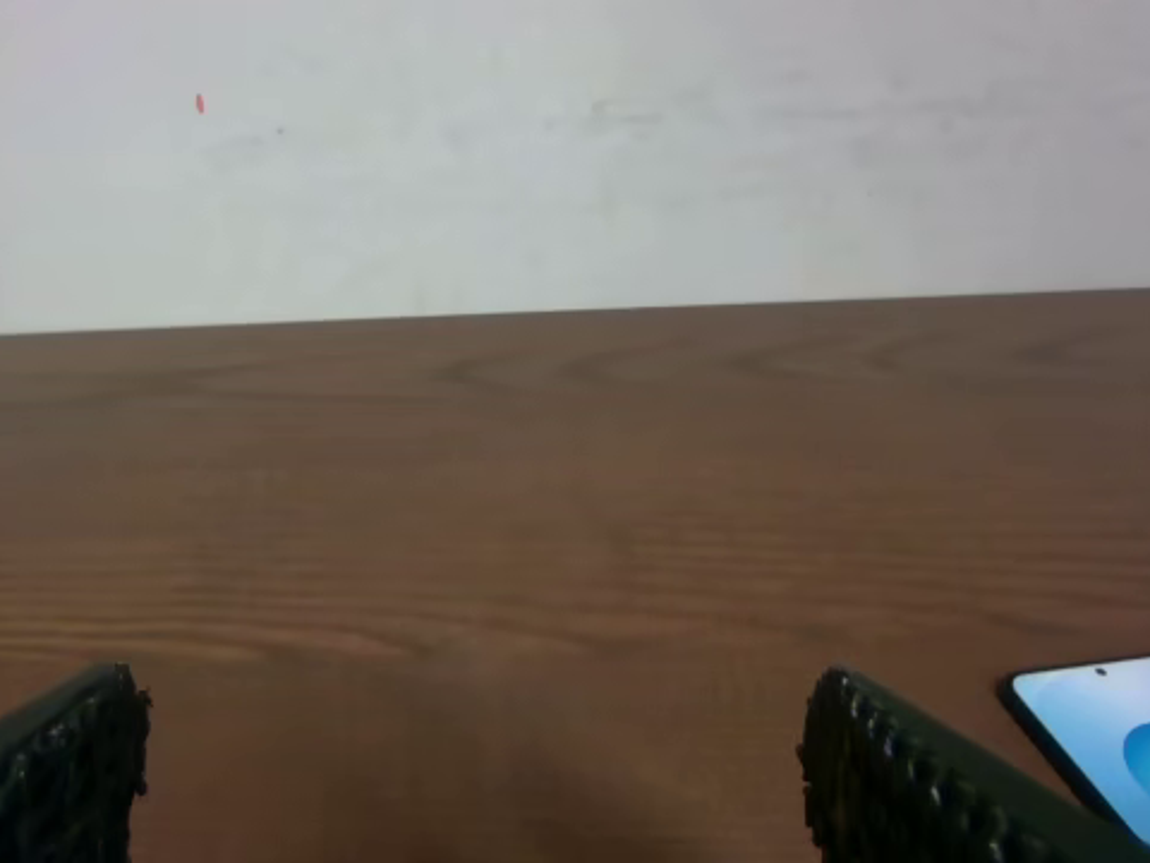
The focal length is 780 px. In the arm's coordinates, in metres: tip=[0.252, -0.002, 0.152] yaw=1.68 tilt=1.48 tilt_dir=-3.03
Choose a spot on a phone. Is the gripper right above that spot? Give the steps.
Phone: pixel (1134, 720)
Where the gripper would land: below the image
Gap right in the image ≈ 0.221 m
Gap up in the image ≈ 0.115 m
Image right, in the arm's axes = (cos(yaw), sin(yaw)) = (cos(1.68), sin(1.68)) = (-0.109, 0.994)
Image up, in the arm's axes = (-sin(yaw), cos(yaw)) = (-0.994, -0.109)
Move = gap right × image right + gap up × image up = 0.221 × (-0.109, 0.994) + 0.115 × (-0.994, -0.109) = (-0.138, 0.207) m
Target = tip + move = (0.252, -0.002) + (-0.138, 0.207) = (0.114, 0.205) m
Distance to move = √((-0.138)² + 0.207²) = 0.249 m
Lined up (within 0.02 m)? 0.249 ≥ 0.02, so no
